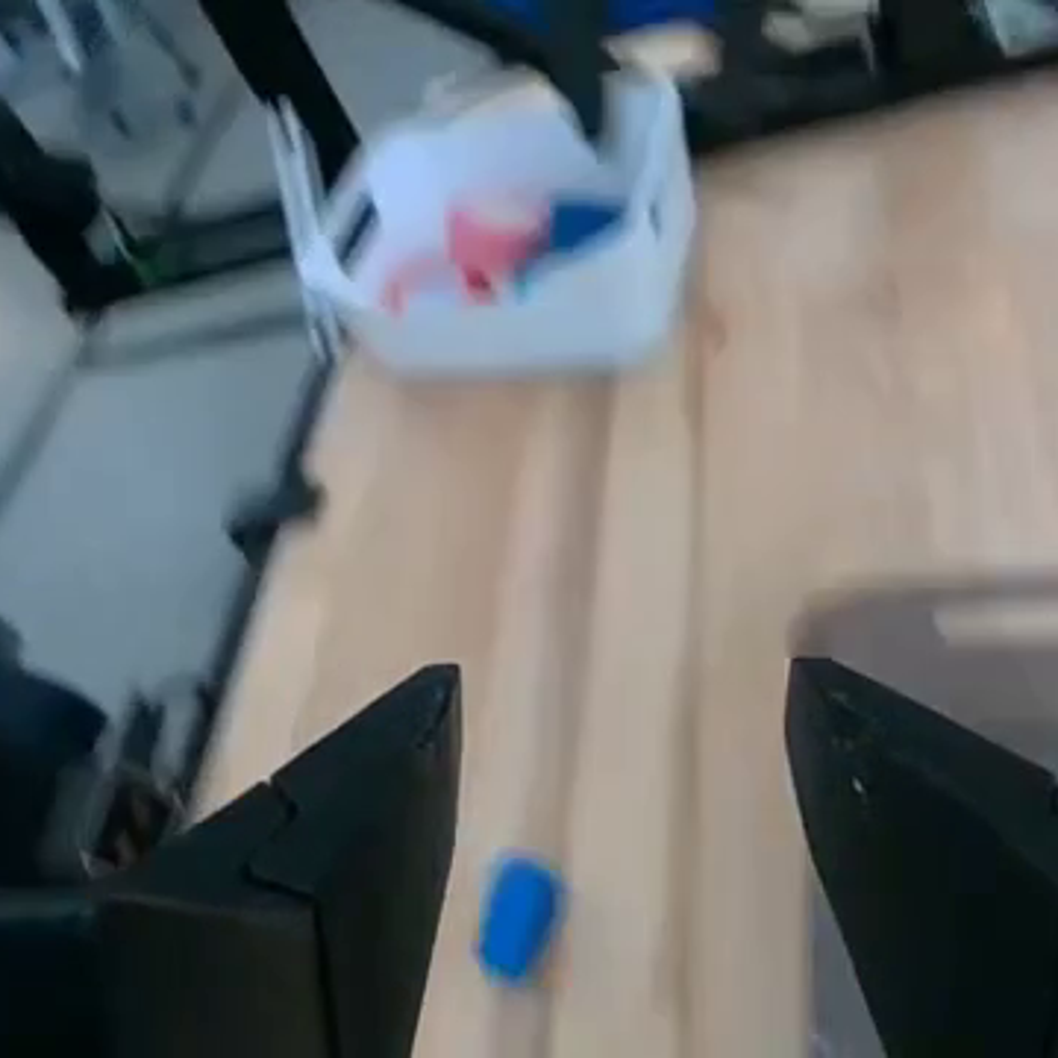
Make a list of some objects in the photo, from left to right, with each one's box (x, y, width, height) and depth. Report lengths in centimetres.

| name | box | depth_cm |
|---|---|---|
| white plastic basket | [270, 68, 427, 308] | 46.7 |
| blue block | [479, 855, 85, 130] | 32.7 |
| blue block | [514, 200, 109, 88] | 50.5 |

